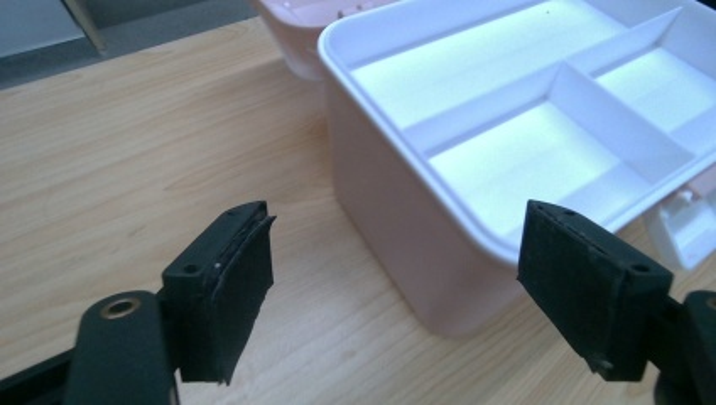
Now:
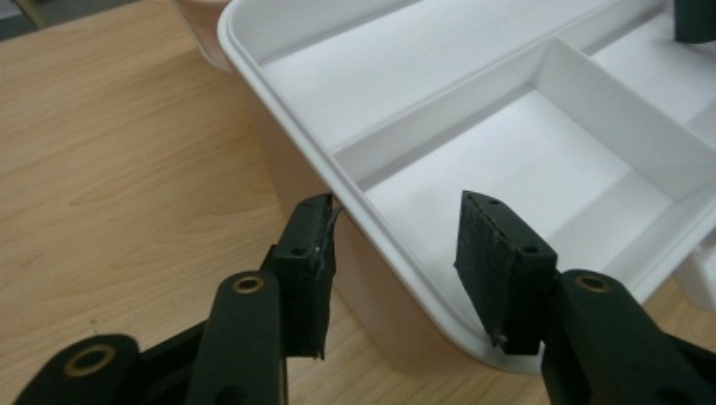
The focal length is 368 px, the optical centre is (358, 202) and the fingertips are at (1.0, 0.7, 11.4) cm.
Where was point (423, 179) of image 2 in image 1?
[457, 161]
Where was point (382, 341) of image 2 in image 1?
[421, 310]
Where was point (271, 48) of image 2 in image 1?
[356, 59]
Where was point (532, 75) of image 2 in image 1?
[546, 90]
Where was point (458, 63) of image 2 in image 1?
[493, 80]
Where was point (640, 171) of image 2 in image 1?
[628, 163]
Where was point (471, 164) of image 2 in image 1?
[493, 153]
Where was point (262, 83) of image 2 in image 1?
[351, 83]
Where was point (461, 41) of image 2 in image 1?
[496, 63]
